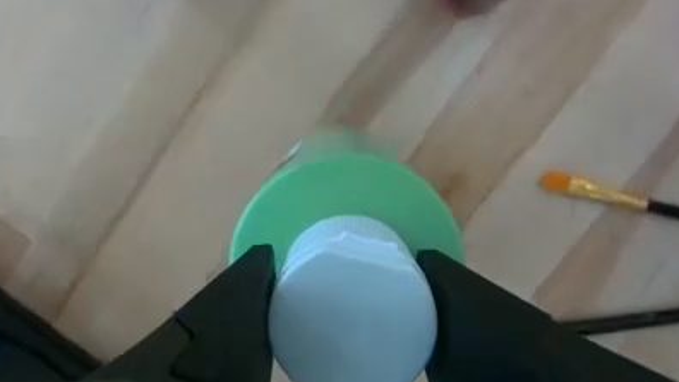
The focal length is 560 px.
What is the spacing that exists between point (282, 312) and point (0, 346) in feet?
0.811

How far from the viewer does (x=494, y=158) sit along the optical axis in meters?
0.264

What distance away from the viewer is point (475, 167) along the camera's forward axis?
26.5cm

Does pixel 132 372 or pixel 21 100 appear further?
pixel 21 100

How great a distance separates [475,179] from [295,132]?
0.087m

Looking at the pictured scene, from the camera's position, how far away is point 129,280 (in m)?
0.280

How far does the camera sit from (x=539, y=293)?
0.272 meters

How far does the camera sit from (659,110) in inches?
10.15

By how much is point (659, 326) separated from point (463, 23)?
0.550 feet

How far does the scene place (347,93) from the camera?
0.262 meters

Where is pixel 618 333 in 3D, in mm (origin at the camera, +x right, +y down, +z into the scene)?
(130, 67, 273)

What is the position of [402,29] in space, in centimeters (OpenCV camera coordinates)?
(2.8, -7.4, 25.7)

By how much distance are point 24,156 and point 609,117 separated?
0.284 m

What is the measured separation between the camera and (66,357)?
10.80 inches

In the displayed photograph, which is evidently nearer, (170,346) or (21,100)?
(170,346)

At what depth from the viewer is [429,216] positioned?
4.45 inches

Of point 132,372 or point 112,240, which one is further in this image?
point 112,240

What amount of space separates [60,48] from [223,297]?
0.237 metres

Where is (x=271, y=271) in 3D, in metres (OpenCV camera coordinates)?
(-0.012, 0.014, 0.094)

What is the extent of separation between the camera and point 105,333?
0.285 metres

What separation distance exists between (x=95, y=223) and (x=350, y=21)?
0.163 meters
